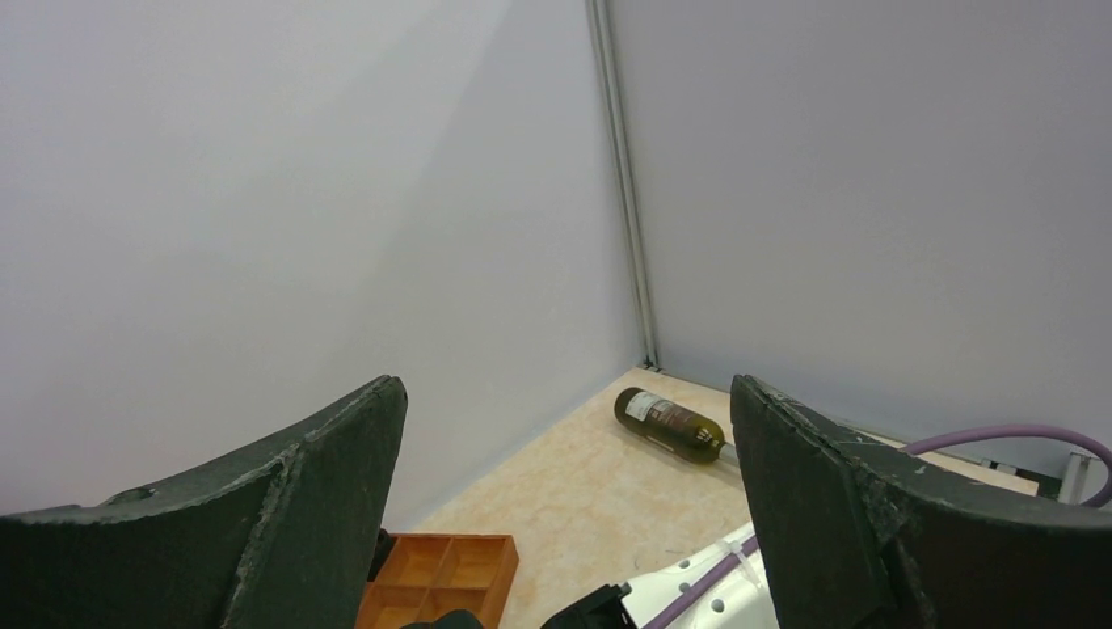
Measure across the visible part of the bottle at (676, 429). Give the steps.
True span: about 7.1 cm
Edges: (668, 448), (686, 409)
Span in the image = sqrt((686 - 668)^2 + (448 - 409)^2) = 43 px
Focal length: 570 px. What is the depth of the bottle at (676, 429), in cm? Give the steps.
Distance from the camera = focal length * true span / span in the image = 570 * 7.1 / 43 = 94.1 cm
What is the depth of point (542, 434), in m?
1.08
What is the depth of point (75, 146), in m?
0.57
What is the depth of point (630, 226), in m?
1.17
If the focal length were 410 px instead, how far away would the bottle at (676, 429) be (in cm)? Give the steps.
Distance from the camera = focal length * true span / span in the image = 410 * 7.1 / 43 = 67.7 cm
